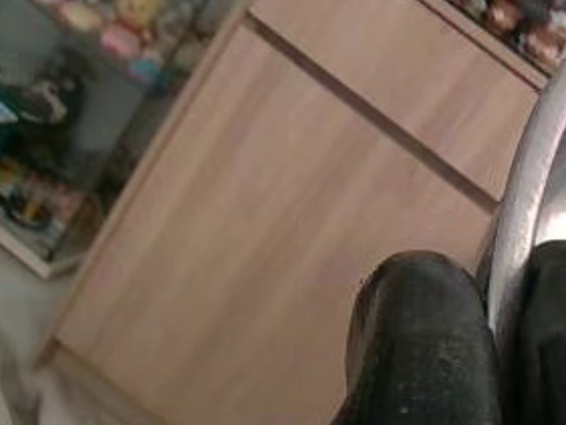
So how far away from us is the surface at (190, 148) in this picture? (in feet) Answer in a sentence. The estimated depth of the surface at (190, 148) from the camera is 4.1 ft.
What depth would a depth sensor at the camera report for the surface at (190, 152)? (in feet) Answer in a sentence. The photo places the surface at (190, 152) at a depth of 4.1 ft.
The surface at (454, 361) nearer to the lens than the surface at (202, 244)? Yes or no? yes
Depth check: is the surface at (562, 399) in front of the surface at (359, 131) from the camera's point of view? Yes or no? yes
